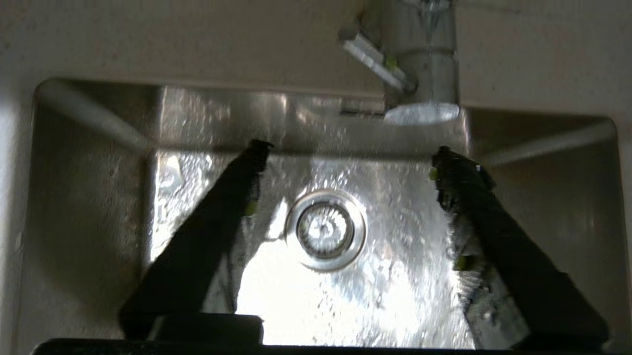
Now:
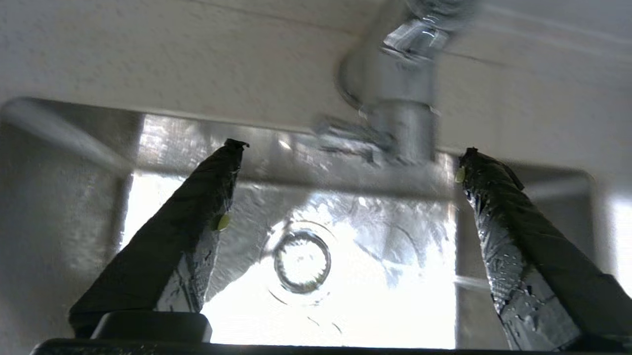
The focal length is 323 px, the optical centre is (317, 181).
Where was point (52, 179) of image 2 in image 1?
[85, 159]
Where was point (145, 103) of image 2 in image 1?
[168, 75]
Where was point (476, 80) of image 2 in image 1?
[493, 29]
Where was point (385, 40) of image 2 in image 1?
out of view
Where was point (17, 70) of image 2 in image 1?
[46, 51]
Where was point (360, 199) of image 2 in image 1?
[378, 164]
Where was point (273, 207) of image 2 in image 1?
[294, 178]
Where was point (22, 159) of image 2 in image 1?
[59, 139]
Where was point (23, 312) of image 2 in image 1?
[76, 282]
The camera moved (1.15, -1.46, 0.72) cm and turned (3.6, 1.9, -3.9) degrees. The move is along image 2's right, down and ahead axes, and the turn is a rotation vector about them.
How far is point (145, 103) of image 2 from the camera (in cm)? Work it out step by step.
Same point in image 1: (168, 75)
Lens distortion: small
Corrected for the turn = (168, 75) rotated by (-3.6, -1.9, 3.9) degrees = (165, 85)
Parallax in x = 165 − 145 = 20 px
Pixels from centre = 165 − 317 = -152 px
Depth = (focal length × move right − pixels from centre × move ahead) ÷ parallax = (323 × 1.15 − (-152) × 0.72) ÷ 20 = (371.45 − (-109.44)) ÷ 20 = 480.89 ÷ 20 = 24.0 cm
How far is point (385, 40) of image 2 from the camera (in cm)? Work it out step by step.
Same point in image 1: out of view, so can't triangulate
Depth ≈ 18.6 cm
